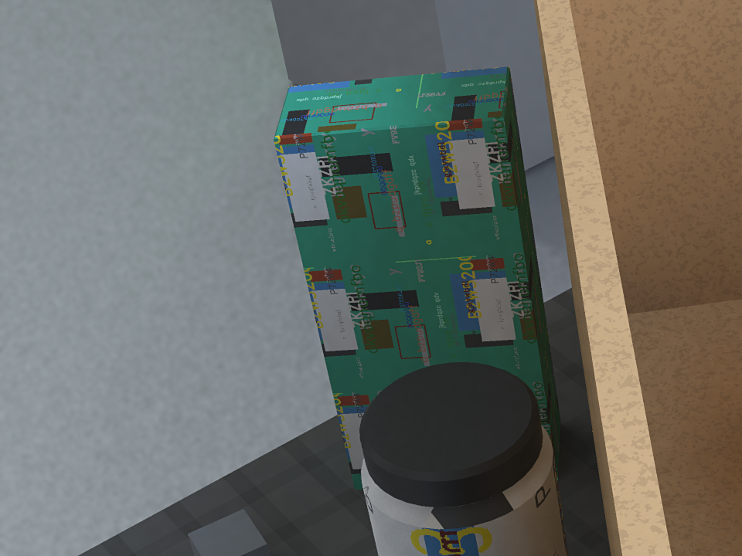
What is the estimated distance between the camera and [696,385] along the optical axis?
791 millimetres

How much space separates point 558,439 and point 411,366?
8.0cm

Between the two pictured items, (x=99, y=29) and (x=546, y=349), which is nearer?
(x=546, y=349)

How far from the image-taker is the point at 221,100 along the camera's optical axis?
9.111 ft

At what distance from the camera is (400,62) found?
2435mm

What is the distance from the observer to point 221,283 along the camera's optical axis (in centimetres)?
239.2

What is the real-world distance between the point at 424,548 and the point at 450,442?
0.118ft

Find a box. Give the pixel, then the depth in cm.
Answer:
(415, 234), 69.7 cm

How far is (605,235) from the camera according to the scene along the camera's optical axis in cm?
51.2

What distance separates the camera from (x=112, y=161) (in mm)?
2686

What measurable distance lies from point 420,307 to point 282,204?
5.937ft

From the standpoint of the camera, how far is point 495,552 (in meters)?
0.60

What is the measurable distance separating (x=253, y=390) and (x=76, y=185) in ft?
1.92

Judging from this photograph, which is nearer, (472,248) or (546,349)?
(472,248)

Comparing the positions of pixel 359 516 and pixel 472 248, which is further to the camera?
pixel 359 516

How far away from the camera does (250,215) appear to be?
2508mm

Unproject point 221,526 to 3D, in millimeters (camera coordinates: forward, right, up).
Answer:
(738, -58, -97)

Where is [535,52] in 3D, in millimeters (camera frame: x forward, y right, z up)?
(2402, 208, 286)
